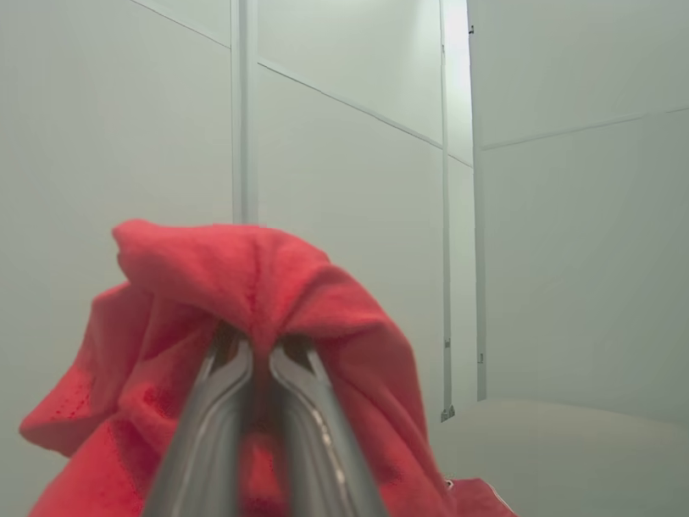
depth gap the spot at pixel 357,208 vs the spot at pixel 597,469 ... 12.5 inches
est. distance the spot at pixel 636,436 to the spot at pixel 424,183 ... 33.8 inches
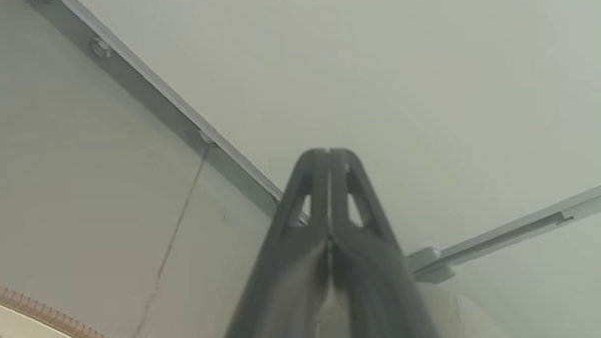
depth gap the spot at pixel 422,43 vs the spot at pixel 40,269 ... 4.4 inches
est. distance the spot at pixel 298,38 to the spot at pixel 499,237 ... 23.6 inches
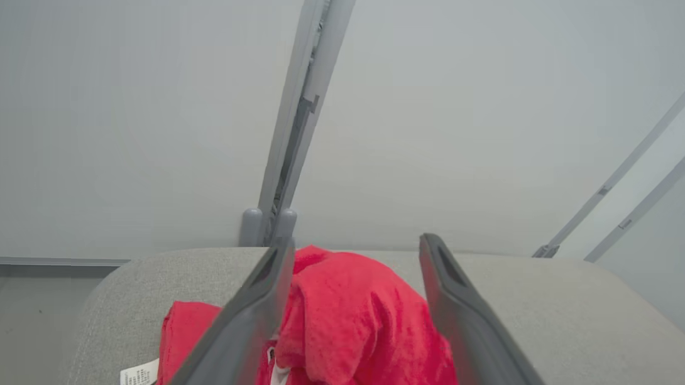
depth gap the spot at pixel 431,46 vs the spot at pixel 153,31 ... 3.6 inches
est. distance the spot at pixel 185,1 to the spot at pixel 195,32 ... 1.4 inches
